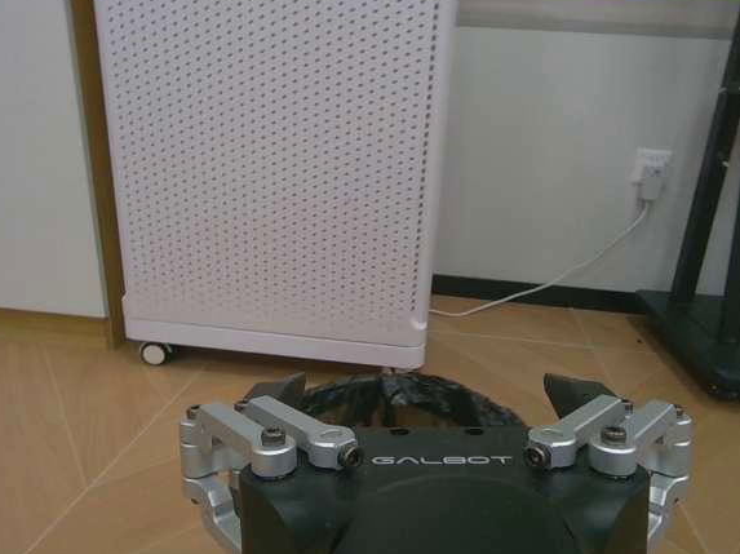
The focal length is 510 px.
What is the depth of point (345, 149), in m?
0.81
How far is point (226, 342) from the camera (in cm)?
93.4
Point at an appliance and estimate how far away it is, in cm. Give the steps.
Location: (264, 143)
Edges: (111, 158), (438, 158)
Span in pixels = 438 - 111 = 327 px
True span ~ 54.9 cm
Depth = focal length * true span / span in pixels = 510 * 54.9 / 327 = 85.6 cm
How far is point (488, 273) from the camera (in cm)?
139.4
